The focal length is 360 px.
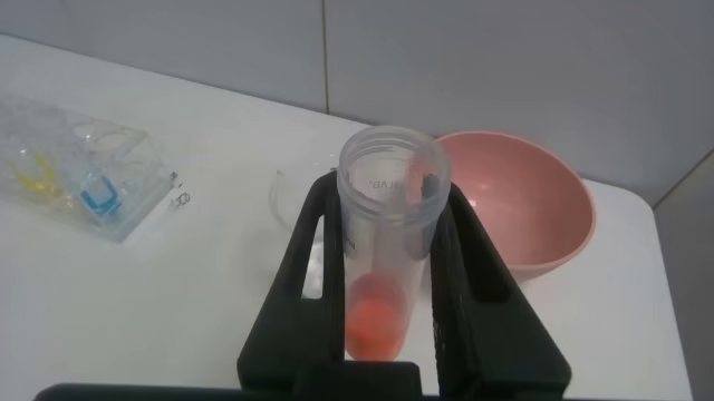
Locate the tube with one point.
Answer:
[385,256]

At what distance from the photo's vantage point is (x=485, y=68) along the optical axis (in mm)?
363

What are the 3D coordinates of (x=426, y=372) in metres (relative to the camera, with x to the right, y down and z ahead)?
(0.055, 0.127, 0.272)

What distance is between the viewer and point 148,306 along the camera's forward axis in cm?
30.1

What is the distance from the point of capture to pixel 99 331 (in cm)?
28.6

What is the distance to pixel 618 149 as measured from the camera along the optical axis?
0.373 metres

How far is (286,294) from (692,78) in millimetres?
400

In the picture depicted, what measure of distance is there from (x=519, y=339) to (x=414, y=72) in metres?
0.368

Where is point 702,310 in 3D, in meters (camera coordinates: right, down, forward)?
(0.397, 0.121, 0.409)

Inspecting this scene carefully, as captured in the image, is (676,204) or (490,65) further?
(676,204)

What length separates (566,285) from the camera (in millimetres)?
323

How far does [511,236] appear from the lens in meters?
0.332

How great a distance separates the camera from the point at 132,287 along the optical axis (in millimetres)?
311

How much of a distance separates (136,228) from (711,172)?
1.857 ft

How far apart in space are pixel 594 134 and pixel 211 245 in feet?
1.312

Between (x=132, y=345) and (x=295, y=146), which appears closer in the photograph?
(x=132, y=345)

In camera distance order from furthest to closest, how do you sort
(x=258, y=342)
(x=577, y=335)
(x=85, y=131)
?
(x=85, y=131) → (x=577, y=335) → (x=258, y=342)

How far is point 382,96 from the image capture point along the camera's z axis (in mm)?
431
